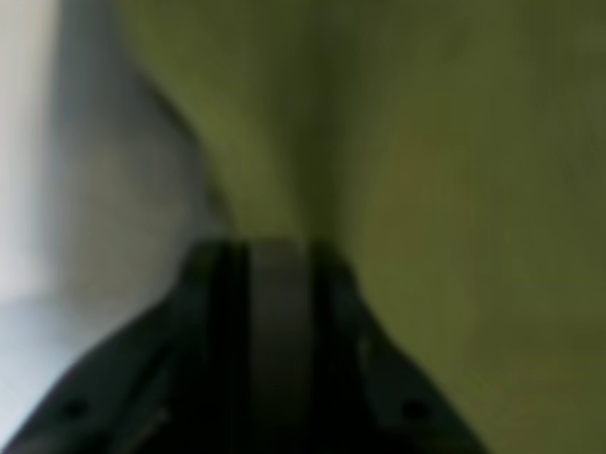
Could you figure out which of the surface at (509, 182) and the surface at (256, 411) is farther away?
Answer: The surface at (509, 182)
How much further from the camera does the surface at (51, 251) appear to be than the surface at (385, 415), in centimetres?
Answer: ~5.1 centimeters
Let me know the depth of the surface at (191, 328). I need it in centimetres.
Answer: ~9.3 centimeters
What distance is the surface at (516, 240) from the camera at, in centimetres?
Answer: ~15.3 centimeters
